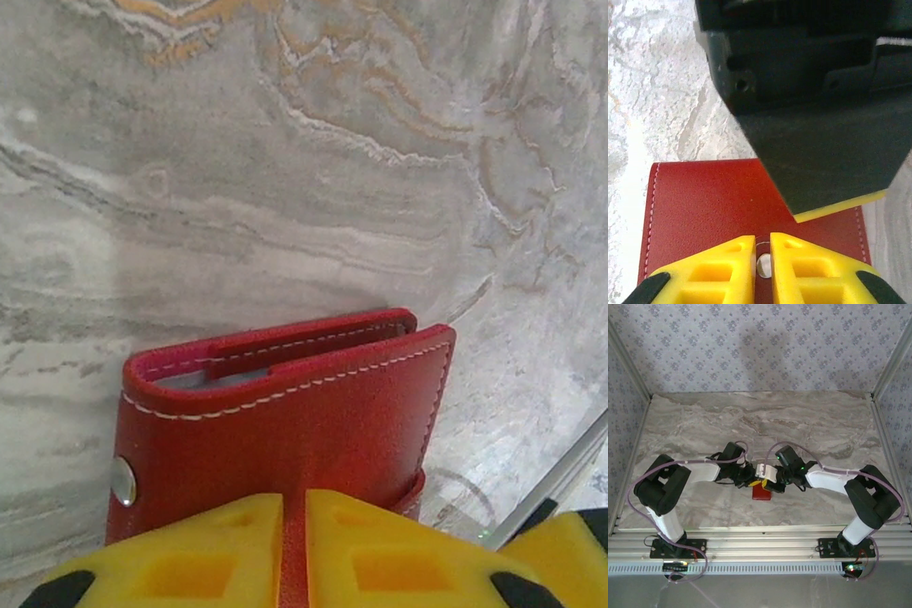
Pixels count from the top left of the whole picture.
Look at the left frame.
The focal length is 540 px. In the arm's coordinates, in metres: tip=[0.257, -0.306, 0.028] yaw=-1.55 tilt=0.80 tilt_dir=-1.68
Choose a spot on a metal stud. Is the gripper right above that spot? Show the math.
Metal stud: at (123, 478)
Going straight down, the gripper lands at: (229, 469)
Offset right in the picture ≈ -0.024 m
Offset up in the picture ≈ 0.019 m
Picture right, in the arm's axes = (cos(yaw), sin(yaw)) = (cos(-1.55), sin(-1.55)) = (0.021, -1.000)
Picture up, in the arm's axes = (-sin(yaw), cos(yaw)) = (1.000, 0.021)
Move = offset right * picture right + offset up * picture up = -0.024 * (0.021, -1.000) + 0.019 * (1.000, 0.021) = (0.018, 0.024) m
Goal = tip + move = (0.257, -0.306) + (0.018, 0.024) = (0.275, -0.282) m
Length of the move = sqrt(0.018^2 + 0.024^2) = 0.030 m
Lined up (within 0.02 m)? 0.030 >= 0.02, so no
